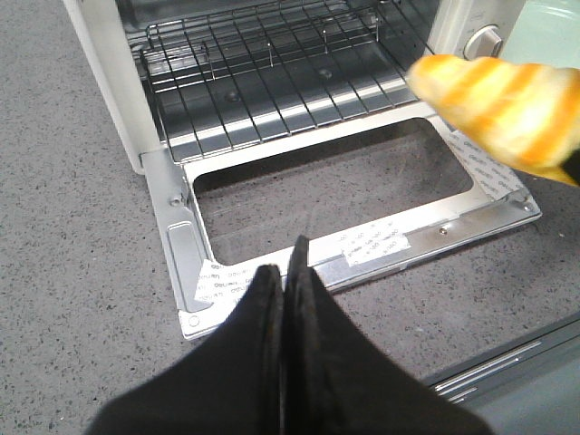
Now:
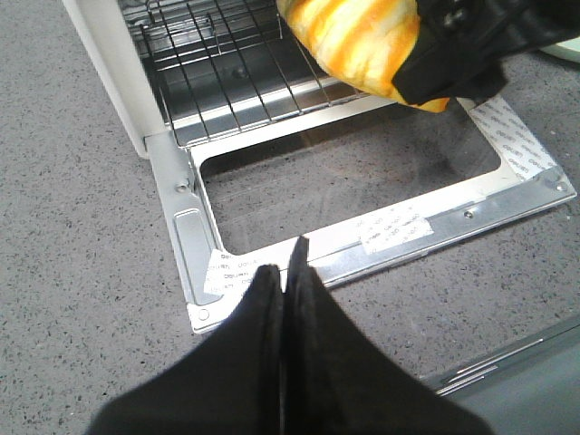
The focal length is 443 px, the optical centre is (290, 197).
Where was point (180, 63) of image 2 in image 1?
[177, 86]
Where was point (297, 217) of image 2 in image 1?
[284, 232]
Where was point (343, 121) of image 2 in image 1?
[328, 143]
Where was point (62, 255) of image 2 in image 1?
[57, 265]
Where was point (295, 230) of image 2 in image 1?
[282, 244]
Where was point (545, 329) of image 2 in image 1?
[514, 339]
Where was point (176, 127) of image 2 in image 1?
[172, 145]
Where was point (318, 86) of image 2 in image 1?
[306, 110]
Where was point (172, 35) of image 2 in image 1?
[170, 60]
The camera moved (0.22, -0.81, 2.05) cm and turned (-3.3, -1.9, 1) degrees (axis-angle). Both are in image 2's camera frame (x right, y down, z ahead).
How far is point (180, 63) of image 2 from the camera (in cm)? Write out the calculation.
Same point in image 1: (177, 86)
Lens distortion: small
Without the rotation = (177, 86) rotated by (3.3, 1.9, -1) degrees = (189, 61)
Parallax in x = 189 − 180 = 9 px, too small to triangulate
Estimated depth ≈ 38.1 cm
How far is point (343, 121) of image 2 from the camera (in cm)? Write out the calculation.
Same point in image 1: (328, 143)
Lens distortion: small
Without the rotation = (328, 143) rotated by (3.3, 1.9, -1) degrees = (342, 116)
Parallax in y = 116 − 121 = -5 px, too small to triangulate
Estimated depth ≈ 40.8 cm
